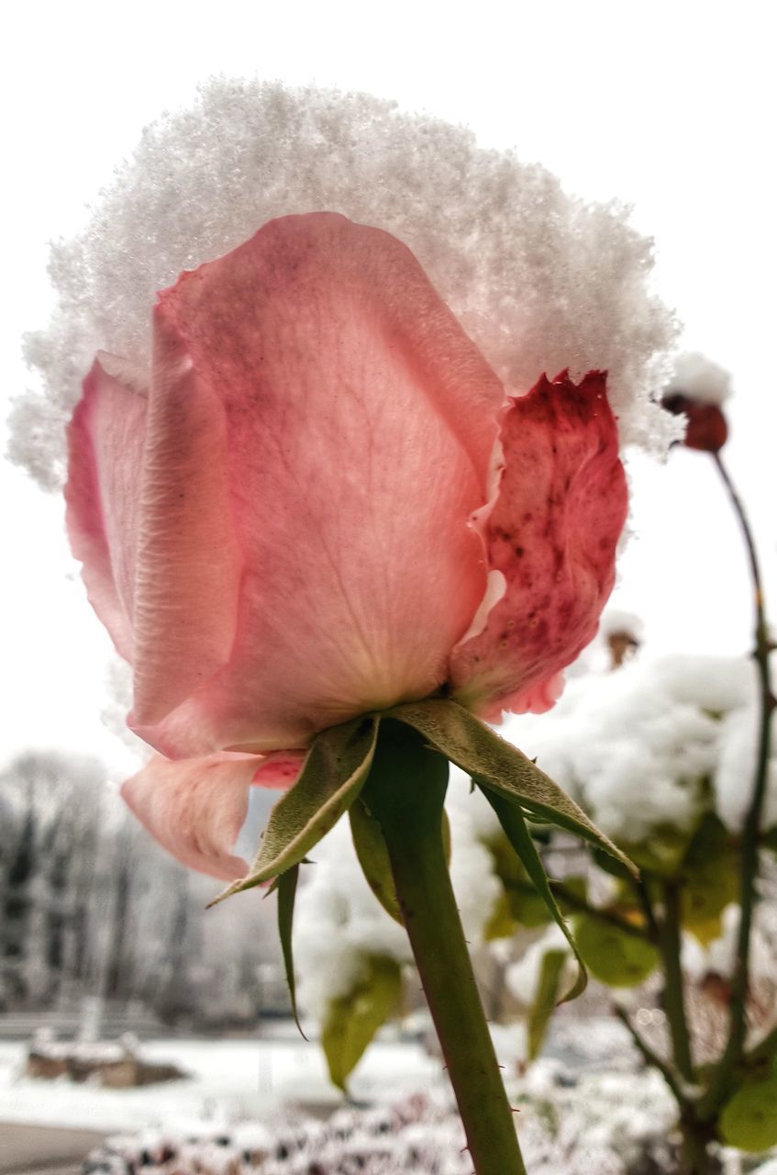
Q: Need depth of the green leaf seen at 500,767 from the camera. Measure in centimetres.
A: 13.0 centimetres
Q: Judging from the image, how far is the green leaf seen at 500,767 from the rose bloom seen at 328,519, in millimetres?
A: 30 millimetres
